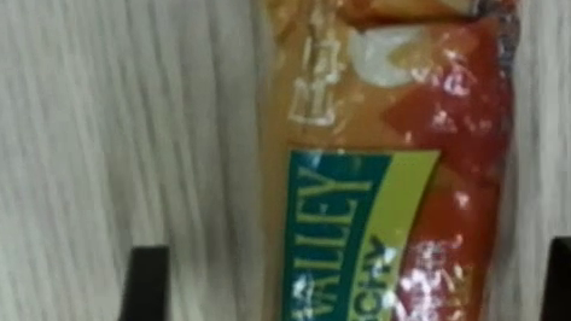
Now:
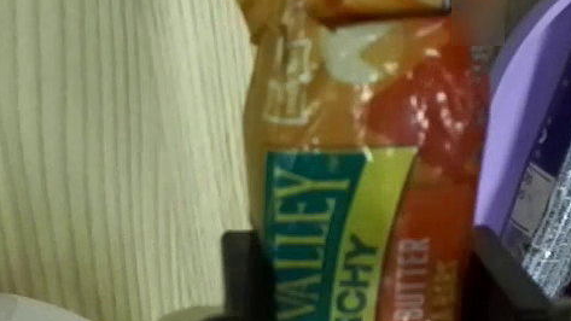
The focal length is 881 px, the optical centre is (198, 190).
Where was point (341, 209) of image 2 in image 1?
moved
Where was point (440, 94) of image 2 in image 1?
moved
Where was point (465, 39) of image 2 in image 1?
moved
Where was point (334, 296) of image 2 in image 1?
moved
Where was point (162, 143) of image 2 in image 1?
out of view
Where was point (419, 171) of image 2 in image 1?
moved
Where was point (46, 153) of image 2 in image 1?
out of view
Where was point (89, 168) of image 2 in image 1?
out of view
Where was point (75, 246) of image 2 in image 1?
out of view
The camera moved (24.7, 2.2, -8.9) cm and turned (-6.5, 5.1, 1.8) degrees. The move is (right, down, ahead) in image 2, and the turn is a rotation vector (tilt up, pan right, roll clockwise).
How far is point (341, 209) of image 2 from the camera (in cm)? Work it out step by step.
Same point in image 1: it moved, so can't triangulate
Estimated depth ≈ 14.5 cm
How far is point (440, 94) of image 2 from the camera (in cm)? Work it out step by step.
Same point in image 1: it moved, so can't triangulate
Estimated depth ≈ 14.0 cm
